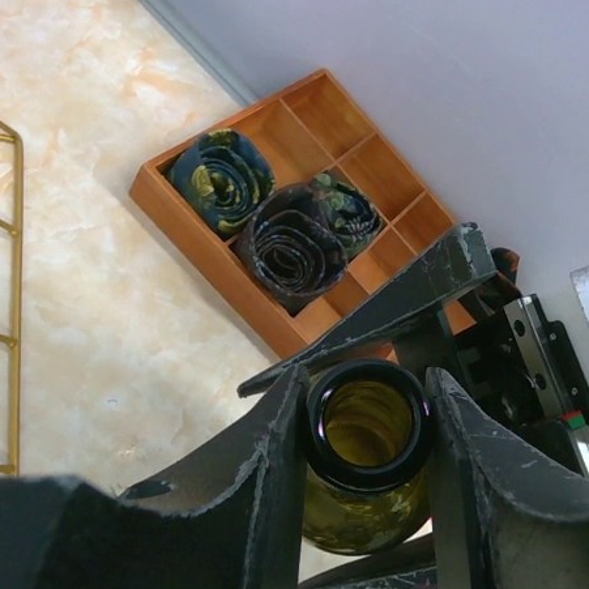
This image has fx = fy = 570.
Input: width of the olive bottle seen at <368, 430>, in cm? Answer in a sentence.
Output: A gripper closing on the olive bottle seen at <368, 430> needs an opening of about 2.3 cm.
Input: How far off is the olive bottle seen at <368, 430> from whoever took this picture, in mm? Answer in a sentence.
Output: The olive bottle seen at <368, 430> is at a depth of 116 mm.
